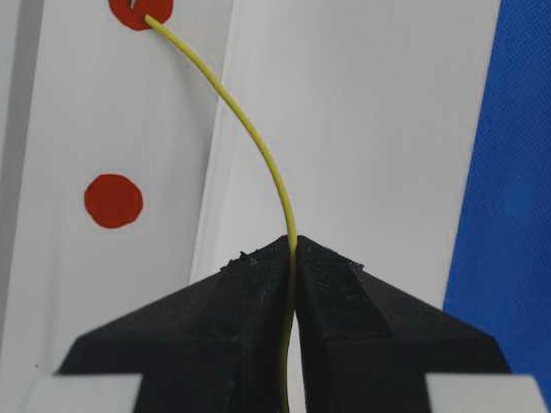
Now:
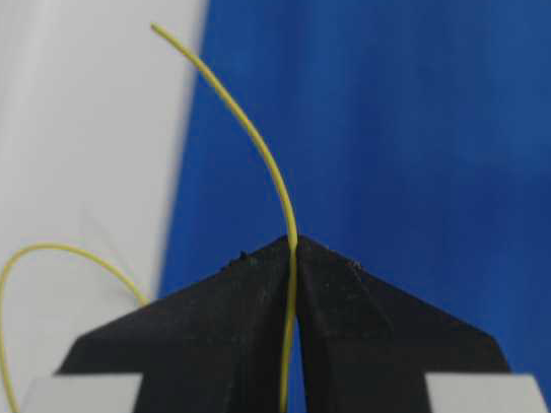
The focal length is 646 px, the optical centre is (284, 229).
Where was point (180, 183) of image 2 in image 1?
hidden
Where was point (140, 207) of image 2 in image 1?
out of view
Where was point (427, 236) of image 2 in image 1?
out of view
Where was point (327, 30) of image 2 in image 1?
out of view
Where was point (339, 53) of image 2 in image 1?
out of view
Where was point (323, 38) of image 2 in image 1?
out of view
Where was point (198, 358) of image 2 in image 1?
on the gripper
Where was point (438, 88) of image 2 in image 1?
out of view
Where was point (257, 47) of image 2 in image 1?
out of view
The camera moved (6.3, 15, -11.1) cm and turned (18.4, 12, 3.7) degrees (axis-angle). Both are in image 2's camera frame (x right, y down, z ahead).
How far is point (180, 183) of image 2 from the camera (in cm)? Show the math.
Match in image 1: hidden, so can't triangulate
Depth by eye ≈ 32.2 cm
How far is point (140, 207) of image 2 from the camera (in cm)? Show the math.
Match in image 1: out of view, so can't triangulate
Depth by eye ≈ 30.9 cm
